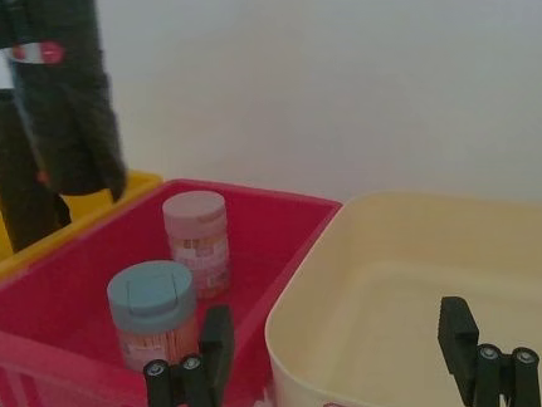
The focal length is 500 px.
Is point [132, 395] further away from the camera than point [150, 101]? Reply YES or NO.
NO
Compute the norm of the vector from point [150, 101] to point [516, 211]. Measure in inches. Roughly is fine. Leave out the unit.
16
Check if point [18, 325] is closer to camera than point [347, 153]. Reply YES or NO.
YES
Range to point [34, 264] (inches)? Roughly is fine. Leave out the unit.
14
